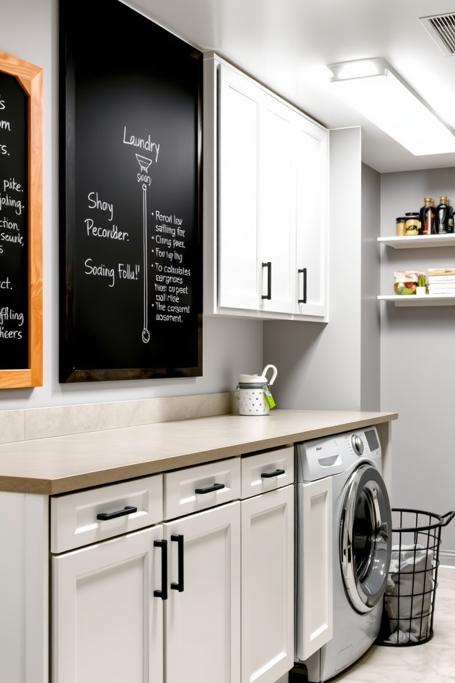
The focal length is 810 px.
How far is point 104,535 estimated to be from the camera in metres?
1.74

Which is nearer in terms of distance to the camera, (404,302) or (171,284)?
(171,284)

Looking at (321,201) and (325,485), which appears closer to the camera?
(325,485)

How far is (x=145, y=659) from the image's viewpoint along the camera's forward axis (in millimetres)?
1889

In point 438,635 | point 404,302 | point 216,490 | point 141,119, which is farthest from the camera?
point 404,302

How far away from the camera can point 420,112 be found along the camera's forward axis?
3614 mm

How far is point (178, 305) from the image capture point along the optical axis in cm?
305

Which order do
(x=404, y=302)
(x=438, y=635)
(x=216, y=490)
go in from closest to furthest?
(x=216, y=490) < (x=438, y=635) < (x=404, y=302)

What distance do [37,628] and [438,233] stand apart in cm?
368

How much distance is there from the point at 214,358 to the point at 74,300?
1206 mm

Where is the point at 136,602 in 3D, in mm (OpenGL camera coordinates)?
(-210, -605, -1864)

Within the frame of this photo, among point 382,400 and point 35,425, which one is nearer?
point 35,425

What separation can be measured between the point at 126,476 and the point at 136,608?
0.32 meters

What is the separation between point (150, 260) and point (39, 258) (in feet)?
1.93

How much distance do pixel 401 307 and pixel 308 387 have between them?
3.66 ft

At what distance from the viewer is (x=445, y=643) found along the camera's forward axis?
3.40 m

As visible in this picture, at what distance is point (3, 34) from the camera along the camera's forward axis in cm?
224

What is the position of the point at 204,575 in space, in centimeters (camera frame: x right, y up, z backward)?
(-6, -63, -216)

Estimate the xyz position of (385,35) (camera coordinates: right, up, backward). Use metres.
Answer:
(0.57, 1.11, -2.93)

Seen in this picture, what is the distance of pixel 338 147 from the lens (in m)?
4.06

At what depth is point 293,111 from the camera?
3.64m

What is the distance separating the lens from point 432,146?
165 inches

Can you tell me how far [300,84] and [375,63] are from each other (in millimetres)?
352
